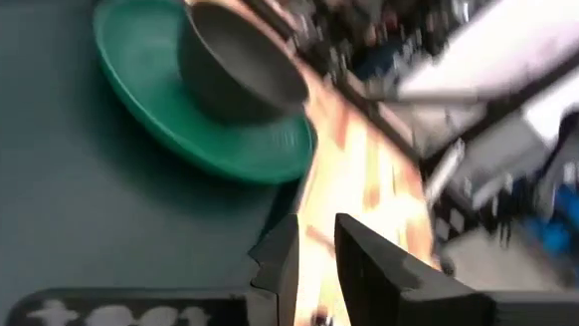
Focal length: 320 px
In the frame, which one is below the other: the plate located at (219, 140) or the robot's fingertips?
the robot's fingertips

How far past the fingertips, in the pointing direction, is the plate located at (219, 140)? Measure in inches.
9.5

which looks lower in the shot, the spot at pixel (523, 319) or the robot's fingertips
the spot at pixel (523, 319)

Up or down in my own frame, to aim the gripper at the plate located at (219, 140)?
down

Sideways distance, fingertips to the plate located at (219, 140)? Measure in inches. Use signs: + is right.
-3.5

